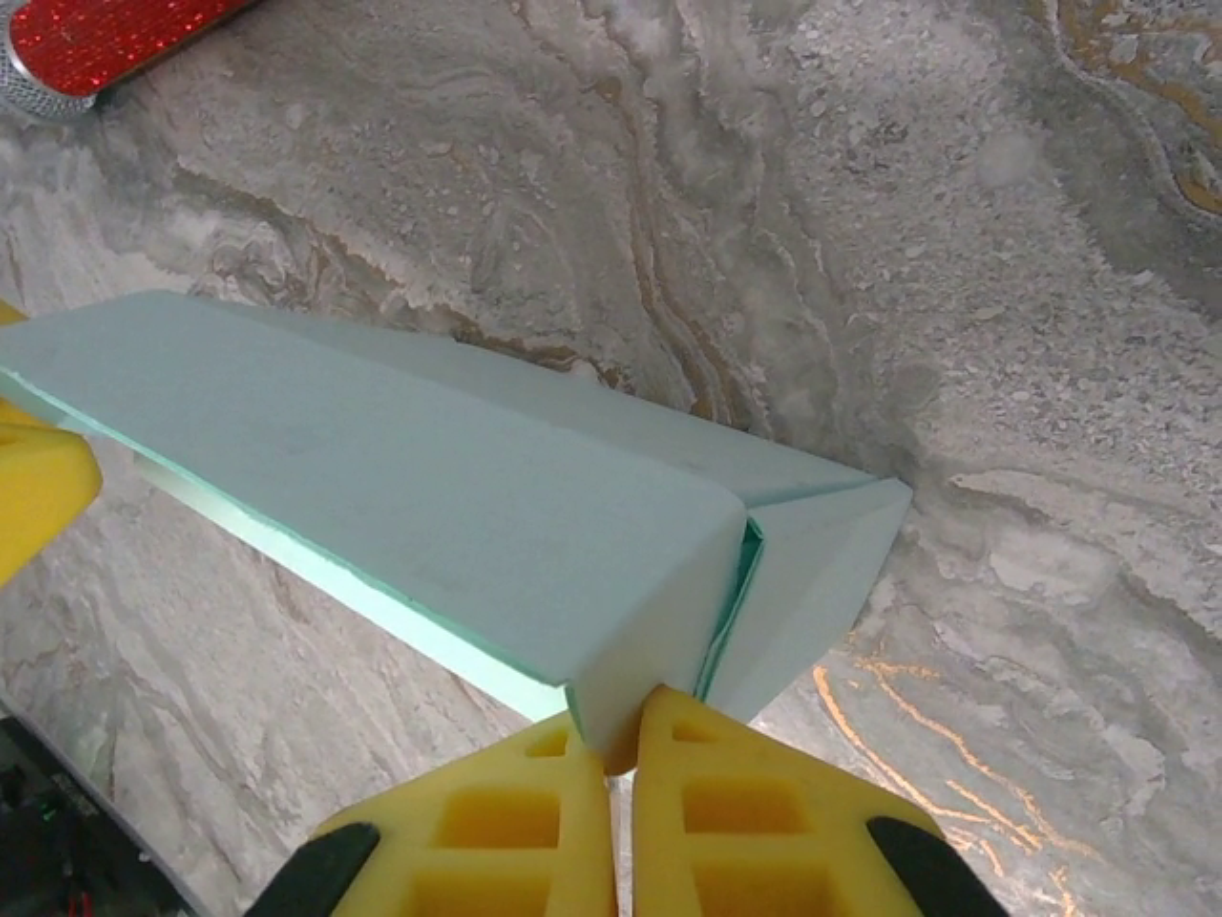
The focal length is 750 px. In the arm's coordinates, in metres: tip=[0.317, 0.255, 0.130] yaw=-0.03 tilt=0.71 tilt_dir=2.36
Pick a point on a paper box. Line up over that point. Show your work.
Paper box: at (419, 497)
Going straight down, the gripper lands at: (736, 673)
Error right in the picture: about -0.028 m
Error up in the picture: about 0.031 m
Picture right, in the arm's axes = (cos(yaw), sin(yaw)) = (cos(-0.03), sin(-0.03)) = (1.000, -0.030)
Picture up, in the arm's axes = (-sin(yaw), cos(yaw)) = (0.030, 1.000)
Move = error right * picture right + error up * picture up = -0.028 * (1.000, -0.030) + 0.031 * (0.030, 1.000) = (-0.027, 0.032) m
New position = tip + move = (0.317, 0.255) + (-0.027, 0.032) = (0.290, 0.287) m
Distance to move = sqrt((-0.027)^2 + 0.032^2) = 0.042 m
Lined up already (within 0.02 m)? 0.042 >= 0.02, so no
